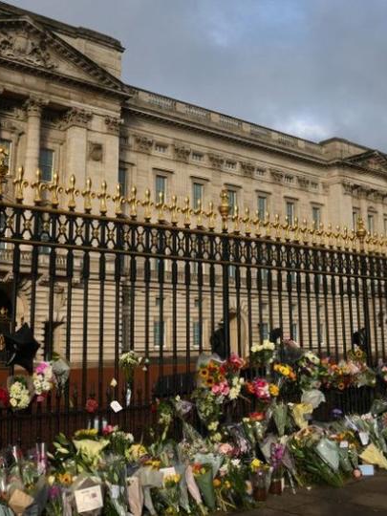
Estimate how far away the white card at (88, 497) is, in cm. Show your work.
Edges: (74, 502), (103, 496)
Actual size ≈ 20.0 cm
Apparent size = √((103 - 74)² + (502 - 496)²) = 30 px
Focal length ≈ 560 px
Distance = focal length × actual size / apparent size = 560 × 20.0 / 30 = 373.3 cm
